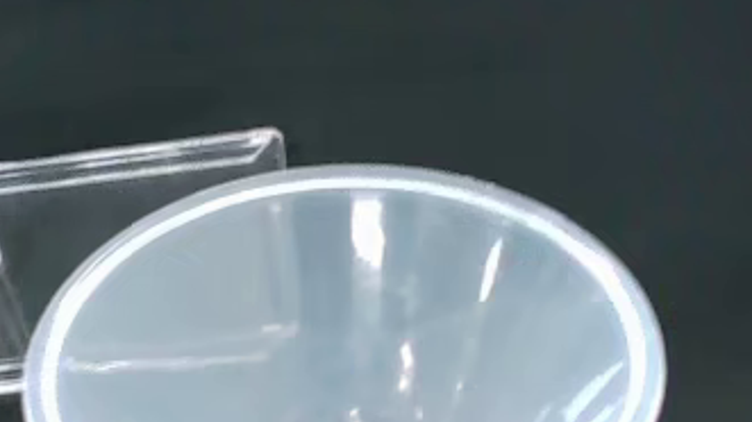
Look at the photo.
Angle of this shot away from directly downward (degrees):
48
